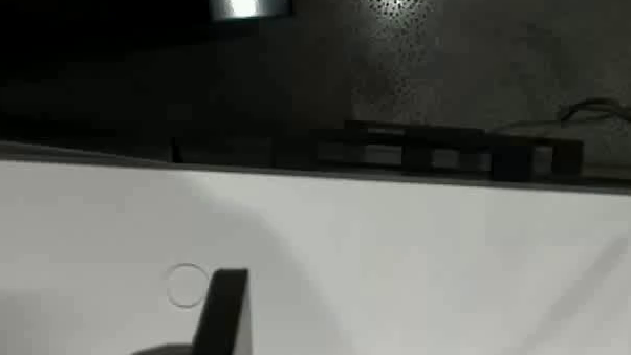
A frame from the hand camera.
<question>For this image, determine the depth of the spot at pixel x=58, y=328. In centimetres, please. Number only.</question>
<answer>47.3</answer>
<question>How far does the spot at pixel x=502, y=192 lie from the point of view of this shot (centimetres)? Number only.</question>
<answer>51.9</answer>
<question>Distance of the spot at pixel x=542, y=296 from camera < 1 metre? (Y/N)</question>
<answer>Y.</answer>
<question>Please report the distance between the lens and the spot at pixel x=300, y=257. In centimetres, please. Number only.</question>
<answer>49.7</answer>
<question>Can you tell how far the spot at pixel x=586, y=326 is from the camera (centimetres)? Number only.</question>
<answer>54.1</answer>
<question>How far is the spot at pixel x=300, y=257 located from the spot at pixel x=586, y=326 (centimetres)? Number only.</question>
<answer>21.3</answer>
